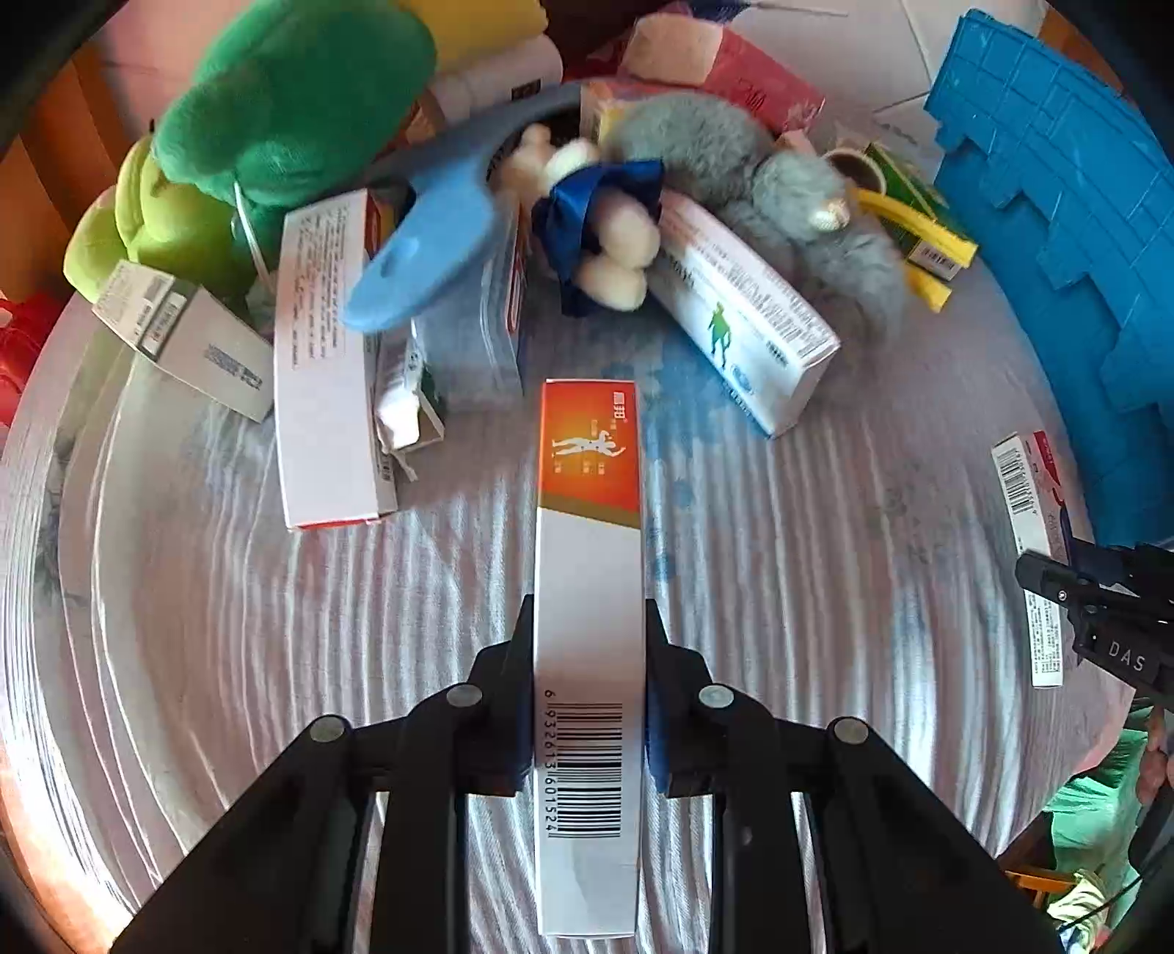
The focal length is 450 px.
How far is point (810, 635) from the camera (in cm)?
15.2
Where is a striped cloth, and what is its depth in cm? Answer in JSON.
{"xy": [219, 624], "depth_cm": 13.8}
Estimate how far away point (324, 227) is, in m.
0.13
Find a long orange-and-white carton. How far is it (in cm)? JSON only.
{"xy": [588, 588], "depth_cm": 9.9}
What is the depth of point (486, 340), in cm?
15.0
